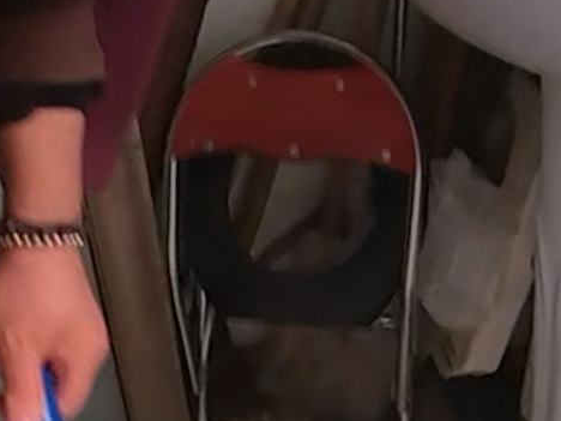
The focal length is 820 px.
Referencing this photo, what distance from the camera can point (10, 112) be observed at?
1.520ft

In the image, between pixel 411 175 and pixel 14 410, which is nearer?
pixel 14 410

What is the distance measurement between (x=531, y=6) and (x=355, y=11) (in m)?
0.496

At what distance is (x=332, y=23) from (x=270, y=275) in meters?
0.387

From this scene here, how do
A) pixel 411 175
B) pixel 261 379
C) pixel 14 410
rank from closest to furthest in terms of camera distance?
pixel 14 410, pixel 411 175, pixel 261 379

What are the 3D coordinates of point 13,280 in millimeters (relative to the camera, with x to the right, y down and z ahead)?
(-146, 38, 470)

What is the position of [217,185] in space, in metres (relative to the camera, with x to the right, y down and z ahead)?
(-0.090, -0.038, 1.210)

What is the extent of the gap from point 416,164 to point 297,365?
0.477 meters

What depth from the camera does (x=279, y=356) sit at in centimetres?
141.6

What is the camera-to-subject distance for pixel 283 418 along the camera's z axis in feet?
4.362

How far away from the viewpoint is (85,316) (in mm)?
493

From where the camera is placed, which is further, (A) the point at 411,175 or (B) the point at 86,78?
(A) the point at 411,175

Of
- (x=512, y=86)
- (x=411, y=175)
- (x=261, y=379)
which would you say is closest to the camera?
(x=411, y=175)

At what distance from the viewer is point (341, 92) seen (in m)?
1.088

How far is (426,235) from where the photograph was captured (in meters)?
1.107

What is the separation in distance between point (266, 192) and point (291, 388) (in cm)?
32.4

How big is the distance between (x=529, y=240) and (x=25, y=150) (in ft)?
2.686

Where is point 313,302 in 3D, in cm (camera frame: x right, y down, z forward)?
(4.7, 12.8, 114.7)

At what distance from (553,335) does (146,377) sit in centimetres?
54.2

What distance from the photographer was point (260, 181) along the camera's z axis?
51.41 inches

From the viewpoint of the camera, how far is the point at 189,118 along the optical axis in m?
1.241

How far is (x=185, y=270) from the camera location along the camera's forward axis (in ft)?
3.904

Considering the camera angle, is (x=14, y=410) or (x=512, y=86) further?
(x=512, y=86)
